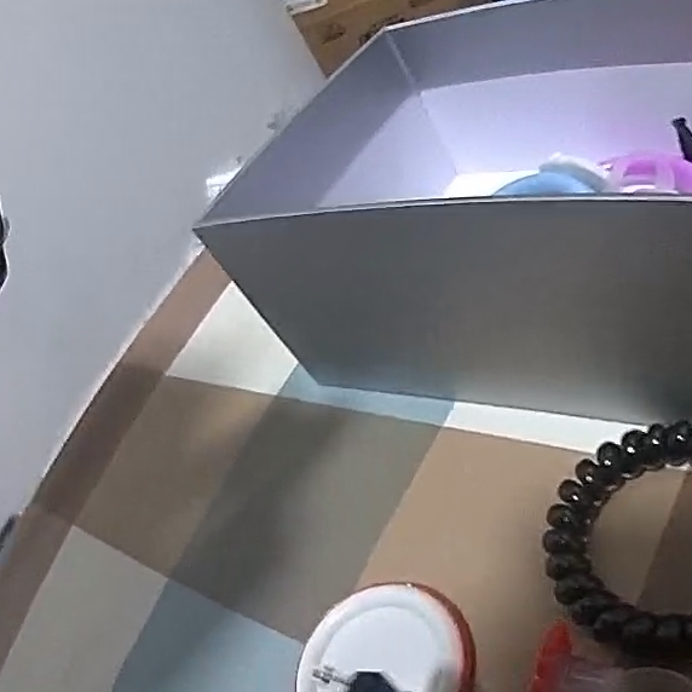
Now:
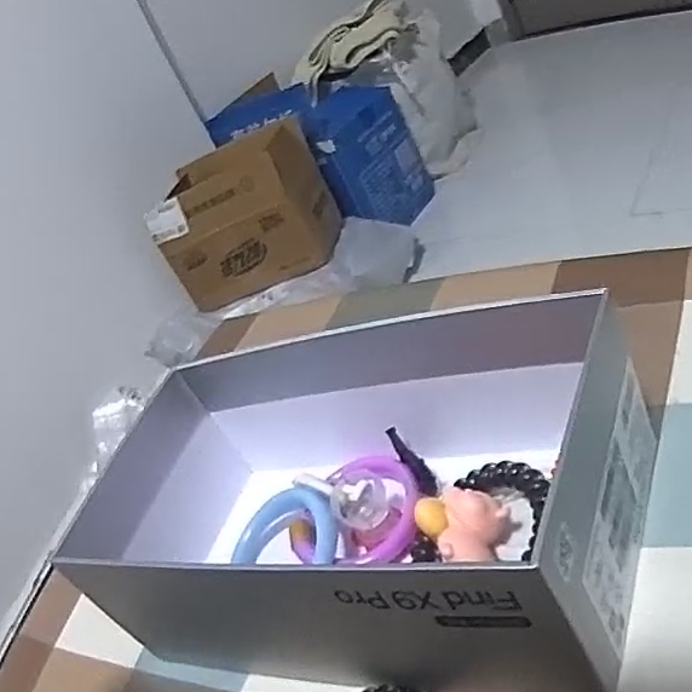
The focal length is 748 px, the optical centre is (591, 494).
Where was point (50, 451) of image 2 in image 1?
[155, 221]
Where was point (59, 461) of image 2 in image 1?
[165, 231]
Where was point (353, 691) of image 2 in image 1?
[633, 427]
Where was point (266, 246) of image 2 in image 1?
hidden
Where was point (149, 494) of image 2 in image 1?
[334, 170]
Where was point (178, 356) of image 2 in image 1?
hidden
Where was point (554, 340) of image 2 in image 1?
out of view
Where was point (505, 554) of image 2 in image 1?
out of view
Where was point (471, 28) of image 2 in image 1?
out of view
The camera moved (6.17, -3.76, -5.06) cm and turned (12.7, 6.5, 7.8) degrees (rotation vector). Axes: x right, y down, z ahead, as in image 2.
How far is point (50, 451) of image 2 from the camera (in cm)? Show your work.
In image 1: (155, 221)
Lens distortion: too large to triangulate
Depth ≈ 91.9 cm
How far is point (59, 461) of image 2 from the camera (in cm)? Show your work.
In image 1: (165, 231)
Lens distortion: too large to triangulate
Depth ≈ 93.4 cm
